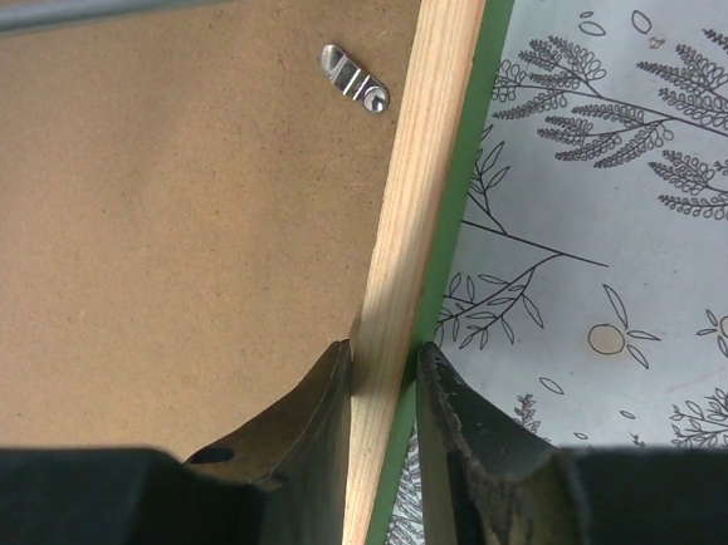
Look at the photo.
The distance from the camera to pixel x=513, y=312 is 14.3 centimetres.
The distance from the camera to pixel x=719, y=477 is 3.1 centimetres.
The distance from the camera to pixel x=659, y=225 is 12.3 centimetres.
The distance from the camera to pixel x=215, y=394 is 18.5 centimetres.
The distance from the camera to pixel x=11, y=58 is 20.7 centimetres.
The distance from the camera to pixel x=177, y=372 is 19.2 centimetres.
